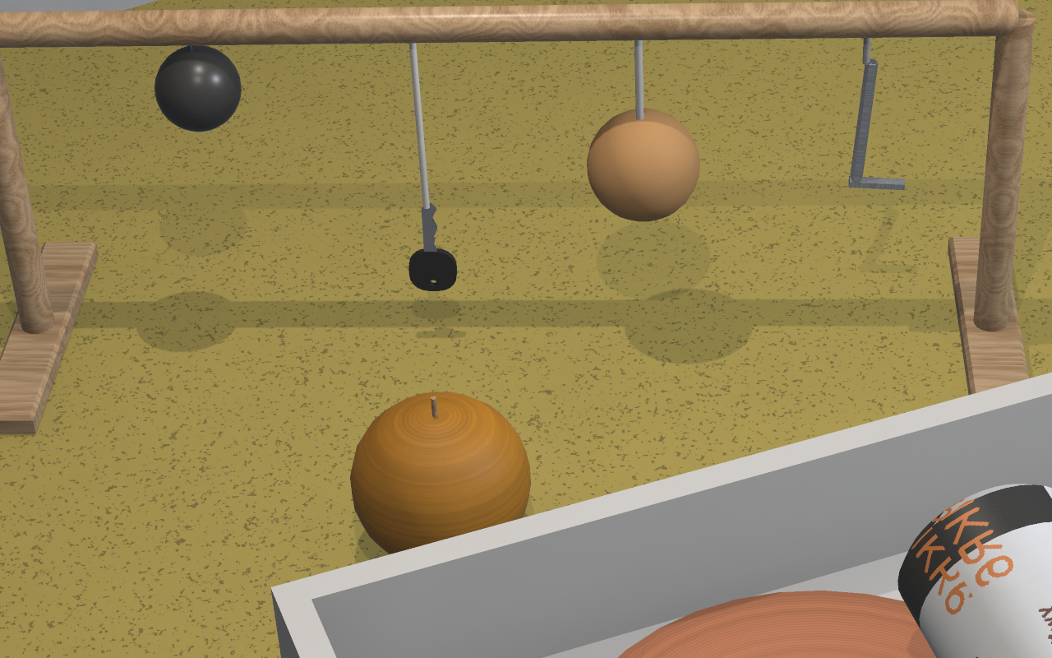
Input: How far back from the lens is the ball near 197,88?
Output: 46.3 inches
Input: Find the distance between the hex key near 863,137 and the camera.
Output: 46.8 inches
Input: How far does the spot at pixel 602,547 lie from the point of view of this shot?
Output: 41.7 inches
